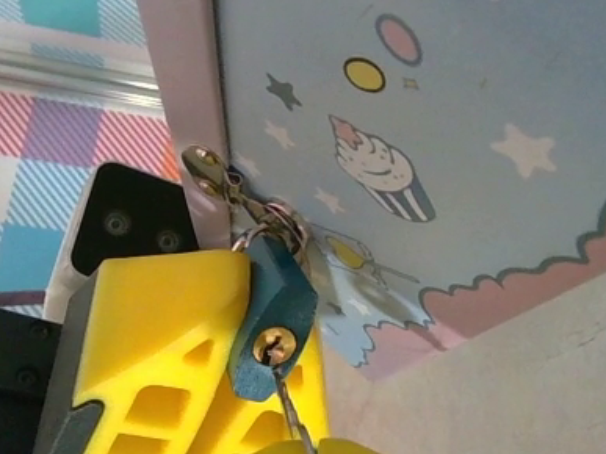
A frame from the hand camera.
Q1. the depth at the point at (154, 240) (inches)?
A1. I'd say 8.1 inches.

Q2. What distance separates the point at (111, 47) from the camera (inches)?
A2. The point at (111, 47) sits about 30.4 inches away.

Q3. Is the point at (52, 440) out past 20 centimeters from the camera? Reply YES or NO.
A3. NO

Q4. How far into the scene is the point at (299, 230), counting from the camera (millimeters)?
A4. It's about 128 millimeters away.

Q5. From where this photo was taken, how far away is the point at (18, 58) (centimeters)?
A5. Maybe 78.7 centimeters.

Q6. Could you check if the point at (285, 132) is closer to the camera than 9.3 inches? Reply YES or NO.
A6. YES

